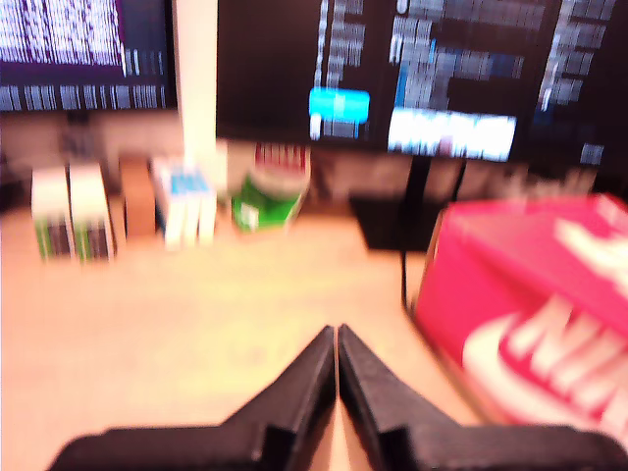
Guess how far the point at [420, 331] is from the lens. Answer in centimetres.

40.5

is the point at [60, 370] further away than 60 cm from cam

No

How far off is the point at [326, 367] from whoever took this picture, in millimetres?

104

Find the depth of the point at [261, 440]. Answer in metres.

0.056

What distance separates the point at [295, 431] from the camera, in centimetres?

7.5

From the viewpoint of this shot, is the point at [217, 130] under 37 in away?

Yes

